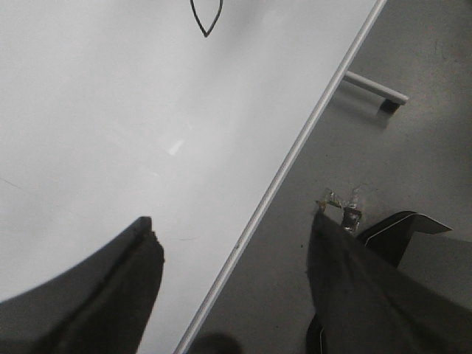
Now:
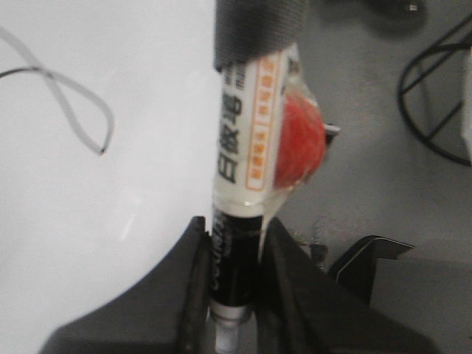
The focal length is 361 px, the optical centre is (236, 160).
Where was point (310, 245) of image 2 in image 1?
[345, 208]
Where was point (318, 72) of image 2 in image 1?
[400, 35]
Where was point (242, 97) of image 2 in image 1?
moved
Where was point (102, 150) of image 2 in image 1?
[207, 33]
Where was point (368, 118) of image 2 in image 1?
[441, 95]
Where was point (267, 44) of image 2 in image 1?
moved
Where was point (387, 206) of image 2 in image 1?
[435, 188]
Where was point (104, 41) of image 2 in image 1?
out of view
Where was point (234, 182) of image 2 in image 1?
moved
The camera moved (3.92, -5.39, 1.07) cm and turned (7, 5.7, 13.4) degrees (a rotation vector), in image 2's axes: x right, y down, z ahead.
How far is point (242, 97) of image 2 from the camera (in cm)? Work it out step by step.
Same point in image 1: it moved, so can't triangulate
Depth by eye ≈ 8.6 cm
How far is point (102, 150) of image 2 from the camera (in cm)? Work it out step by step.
Same point in image 1: (207, 33)
Lens distortion: small
Corrected for the turn = (207, 33) rotated by (-7, -5.7, -13.4) degrees = (149, 93)
Parallax in y = 93 - 150 = -57 px
Pixels from centre = 93 - 160 = -67 px
Depth = (focal length × move down - pixels from centre × move ahead) / parallax = (361 × (-5.39) - (-67) × 1.07) / (-57) = (-1945.79 - (-71.69)) / (-57) = -1874.1 / (-57) = 32.9 cm
